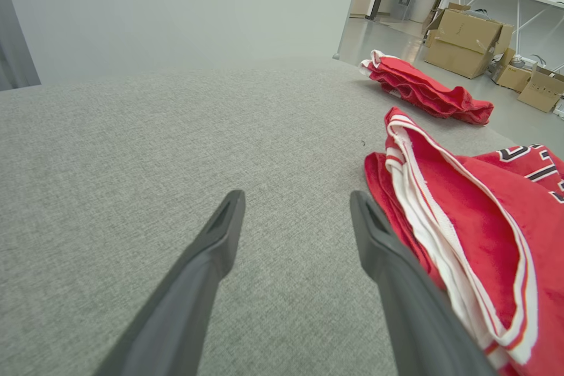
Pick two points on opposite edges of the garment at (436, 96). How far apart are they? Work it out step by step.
True size ≈ 20.5 cm
Endpoints: (361, 62), (488, 120)
Size in the image = sqrt((488 - 361)^2 + (120 - 62)^2) = 140 px
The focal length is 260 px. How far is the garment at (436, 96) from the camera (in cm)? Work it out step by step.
Distance = focal length * true size / size in the image = 260 * 20.5 / 140 = 38.1 cm
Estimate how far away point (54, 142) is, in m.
0.174
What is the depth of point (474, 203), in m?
0.182
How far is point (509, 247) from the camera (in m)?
0.162
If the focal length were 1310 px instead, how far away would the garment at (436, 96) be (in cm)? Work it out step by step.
Distance = focal length * true size / size in the image = 1310 * 20.5 / 140 = 191.8 cm
